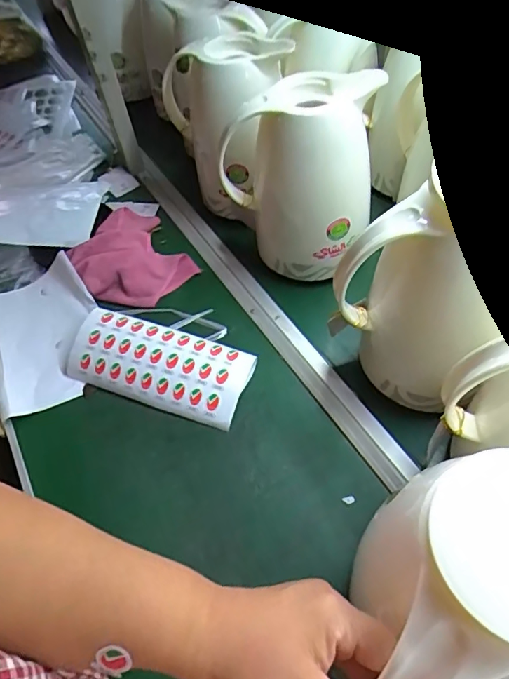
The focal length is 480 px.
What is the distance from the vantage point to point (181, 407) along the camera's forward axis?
57.2 cm

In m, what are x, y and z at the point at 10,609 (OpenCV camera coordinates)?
(-0.127, 0.140, 0.250)

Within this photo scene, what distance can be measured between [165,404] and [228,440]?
0.293 feet

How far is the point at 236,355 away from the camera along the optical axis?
593 millimetres

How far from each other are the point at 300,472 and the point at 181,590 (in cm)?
27.6

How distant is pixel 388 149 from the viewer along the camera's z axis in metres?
0.74

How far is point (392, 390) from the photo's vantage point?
21.40 inches

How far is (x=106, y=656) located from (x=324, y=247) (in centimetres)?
50.6

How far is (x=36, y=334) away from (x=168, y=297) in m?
0.20

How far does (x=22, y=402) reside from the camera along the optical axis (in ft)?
1.98

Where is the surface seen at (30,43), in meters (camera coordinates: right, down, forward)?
(-0.584, -0.771, 1.257)

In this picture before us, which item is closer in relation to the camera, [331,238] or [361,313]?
[361,313]

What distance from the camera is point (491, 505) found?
0.24m

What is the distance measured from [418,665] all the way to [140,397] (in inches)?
16.86

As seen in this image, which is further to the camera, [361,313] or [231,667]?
[361,313]

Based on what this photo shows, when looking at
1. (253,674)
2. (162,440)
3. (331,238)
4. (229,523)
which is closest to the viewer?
(253,674)

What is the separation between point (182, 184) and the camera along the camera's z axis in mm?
997

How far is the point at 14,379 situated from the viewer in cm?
63.1

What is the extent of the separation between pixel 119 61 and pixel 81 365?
2.298 ft

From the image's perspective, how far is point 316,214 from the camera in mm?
634

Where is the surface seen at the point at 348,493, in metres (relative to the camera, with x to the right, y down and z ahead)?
(0.098, 0.160, 0.502)

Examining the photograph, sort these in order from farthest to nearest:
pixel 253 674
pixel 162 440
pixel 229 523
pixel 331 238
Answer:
pixel 331 238 > pixel 162 440 > pixel 229 523 > pixel 253 674

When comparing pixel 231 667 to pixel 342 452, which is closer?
pixel 231 667
